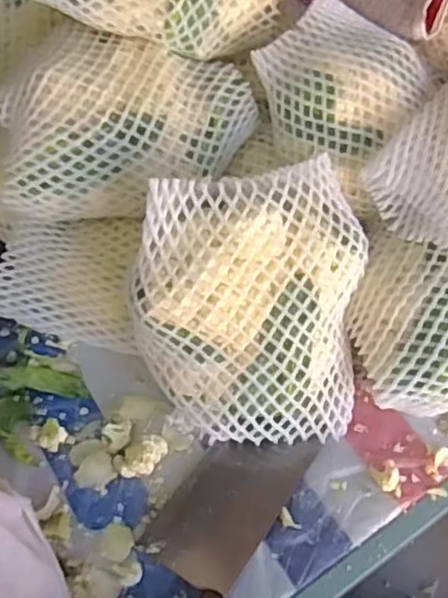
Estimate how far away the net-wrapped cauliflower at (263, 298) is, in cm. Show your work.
Opposite edges: (290, 165), (290, 445)
Physical size ~ 26.1 cm
Size in the image = 445 - 165 = 280 px
Focal length ~ 680 px
Distance from the camera = focal length * physical size / size in the image = 680 * 26.1 / 280 = 63.4 cm
